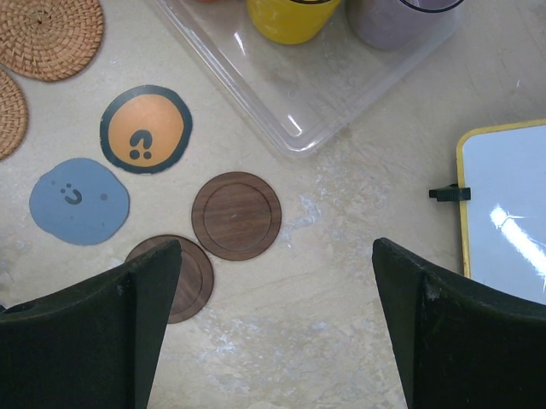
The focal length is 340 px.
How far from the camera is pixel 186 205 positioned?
336 millimetres

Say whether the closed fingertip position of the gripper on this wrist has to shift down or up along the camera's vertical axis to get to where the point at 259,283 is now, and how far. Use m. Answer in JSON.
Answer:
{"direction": "down", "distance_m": 0.062}

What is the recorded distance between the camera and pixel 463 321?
0.251 ft

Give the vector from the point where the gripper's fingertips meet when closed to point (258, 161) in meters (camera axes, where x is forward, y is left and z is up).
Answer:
(0.194, 0.020, 0.064)

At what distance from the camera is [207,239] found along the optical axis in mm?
336

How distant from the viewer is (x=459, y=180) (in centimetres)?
34.6

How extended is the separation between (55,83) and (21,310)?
1.048ft

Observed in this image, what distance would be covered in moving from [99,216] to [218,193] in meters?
0.118

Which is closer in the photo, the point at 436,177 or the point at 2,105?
the point at 2,105

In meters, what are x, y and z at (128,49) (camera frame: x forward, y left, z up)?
(0.321, 0.146, 0.154)

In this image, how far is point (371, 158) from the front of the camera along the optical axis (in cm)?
35.9

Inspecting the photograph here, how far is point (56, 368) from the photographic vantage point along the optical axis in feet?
0.220

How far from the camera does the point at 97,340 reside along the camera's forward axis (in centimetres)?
8.2

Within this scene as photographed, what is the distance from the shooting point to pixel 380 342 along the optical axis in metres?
0.372

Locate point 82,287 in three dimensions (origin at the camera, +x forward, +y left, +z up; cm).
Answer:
(9.2, 5.4, -2.2)

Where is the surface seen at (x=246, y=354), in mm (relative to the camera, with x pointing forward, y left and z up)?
(353, 34, -155)

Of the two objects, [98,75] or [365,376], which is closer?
[98,75]

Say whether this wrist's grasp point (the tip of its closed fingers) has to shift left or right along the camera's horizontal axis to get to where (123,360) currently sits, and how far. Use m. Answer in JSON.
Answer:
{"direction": "left", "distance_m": 0.043}

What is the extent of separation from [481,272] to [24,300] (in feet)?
1.513

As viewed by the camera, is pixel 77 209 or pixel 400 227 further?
pixel 400 227

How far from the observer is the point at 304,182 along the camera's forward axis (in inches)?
13.82

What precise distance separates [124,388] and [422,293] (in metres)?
0.091

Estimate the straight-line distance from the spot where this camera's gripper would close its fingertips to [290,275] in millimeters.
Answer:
212

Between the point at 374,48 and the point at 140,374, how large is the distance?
363 mm
